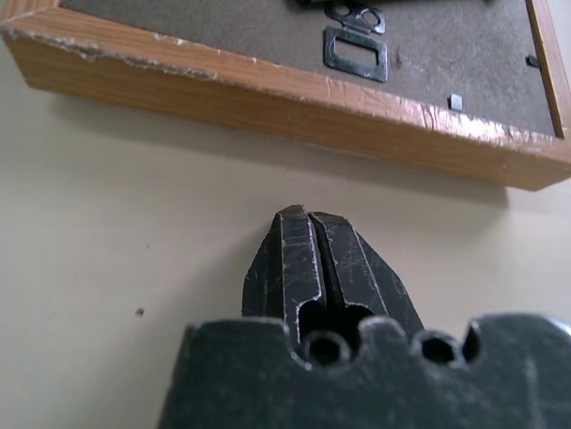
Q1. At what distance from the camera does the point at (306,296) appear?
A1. 6.5 cm

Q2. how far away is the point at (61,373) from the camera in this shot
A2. 8.4 cm

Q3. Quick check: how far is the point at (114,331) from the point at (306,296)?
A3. 5.4 cm

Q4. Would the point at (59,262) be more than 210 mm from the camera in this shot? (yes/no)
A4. no

